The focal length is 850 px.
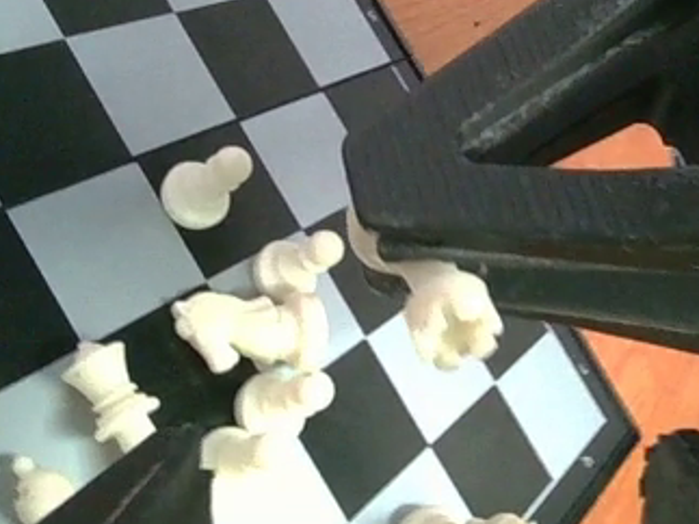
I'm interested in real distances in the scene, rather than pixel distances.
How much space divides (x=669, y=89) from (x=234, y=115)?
11.5 centimetres

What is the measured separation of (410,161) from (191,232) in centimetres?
10.1

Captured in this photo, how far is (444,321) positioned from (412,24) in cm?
21.3

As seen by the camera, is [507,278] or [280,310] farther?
[280,310]

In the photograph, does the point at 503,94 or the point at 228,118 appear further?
the point at 228,118

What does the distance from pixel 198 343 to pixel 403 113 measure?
0.299 feet

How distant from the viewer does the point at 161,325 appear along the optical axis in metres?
0.19

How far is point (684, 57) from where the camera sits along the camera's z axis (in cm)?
12.8

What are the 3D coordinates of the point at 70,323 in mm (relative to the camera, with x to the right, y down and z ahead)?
(-55, 12, 175)

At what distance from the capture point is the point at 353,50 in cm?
25.0

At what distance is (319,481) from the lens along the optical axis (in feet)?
0.64

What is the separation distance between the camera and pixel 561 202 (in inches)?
3.90

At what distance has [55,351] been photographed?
0.17m

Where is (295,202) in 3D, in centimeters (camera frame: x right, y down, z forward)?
(-1.4, -1.6, 21.8)

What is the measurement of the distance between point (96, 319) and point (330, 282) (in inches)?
2.37

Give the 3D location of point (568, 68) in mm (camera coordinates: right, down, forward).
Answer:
(29, -25, 108)

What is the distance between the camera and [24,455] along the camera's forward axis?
0.16 meters

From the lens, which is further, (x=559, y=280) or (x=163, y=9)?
(x=163, y=9)

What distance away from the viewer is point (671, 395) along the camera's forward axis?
12.26 inches

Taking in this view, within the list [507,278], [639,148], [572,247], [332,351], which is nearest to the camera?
[572,247]

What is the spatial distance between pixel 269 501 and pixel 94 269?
0.06 m

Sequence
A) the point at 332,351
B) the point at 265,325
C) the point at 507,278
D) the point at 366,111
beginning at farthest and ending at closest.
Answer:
the point at 366,111
the point at 332,351
the point at 265,325
the point at 507,278

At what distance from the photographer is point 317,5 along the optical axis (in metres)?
0.25
